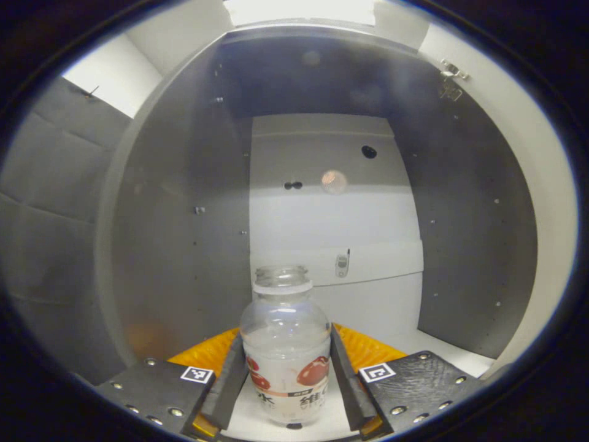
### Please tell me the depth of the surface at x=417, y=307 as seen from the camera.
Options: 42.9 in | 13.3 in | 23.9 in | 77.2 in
13.3 in

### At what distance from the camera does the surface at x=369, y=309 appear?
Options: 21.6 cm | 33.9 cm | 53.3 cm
33.9 cm

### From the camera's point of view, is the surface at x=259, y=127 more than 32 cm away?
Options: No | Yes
Yes

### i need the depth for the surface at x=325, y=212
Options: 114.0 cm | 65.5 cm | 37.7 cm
37.7 cm

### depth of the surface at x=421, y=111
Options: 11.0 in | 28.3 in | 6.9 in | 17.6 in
11.0 in

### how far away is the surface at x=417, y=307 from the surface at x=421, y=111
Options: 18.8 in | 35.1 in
18.8 in

